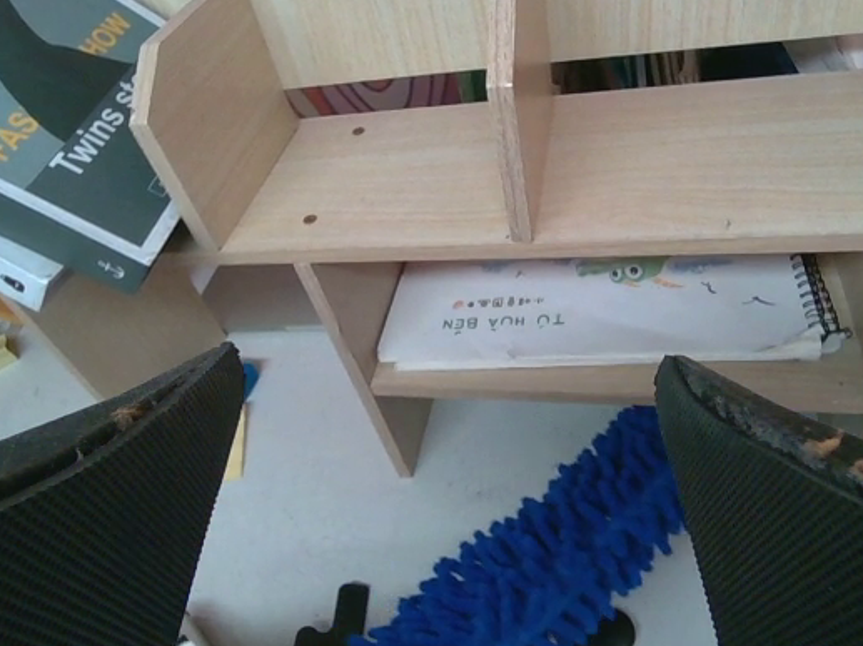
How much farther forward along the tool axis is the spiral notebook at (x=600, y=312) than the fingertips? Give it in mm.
185 mm forward.
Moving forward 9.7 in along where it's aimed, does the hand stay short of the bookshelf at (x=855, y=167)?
Nope
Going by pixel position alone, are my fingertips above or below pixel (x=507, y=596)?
The fingertips appear above pixel (x=507, y=596) in the photo.
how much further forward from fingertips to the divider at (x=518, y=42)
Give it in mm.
I'd say 187 mm.
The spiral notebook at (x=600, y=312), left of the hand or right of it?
Right, no doubt.
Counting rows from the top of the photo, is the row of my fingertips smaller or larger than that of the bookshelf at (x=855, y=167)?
The row number is larger for the fingertips.
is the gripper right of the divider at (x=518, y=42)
Nope
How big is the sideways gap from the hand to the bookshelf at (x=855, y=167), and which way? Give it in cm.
20 cm right, approximately.
